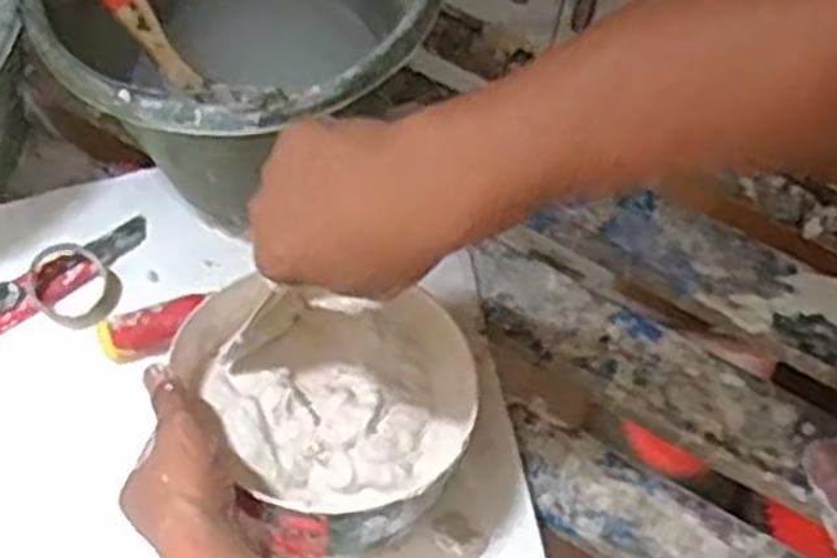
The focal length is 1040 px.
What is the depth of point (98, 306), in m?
0.71
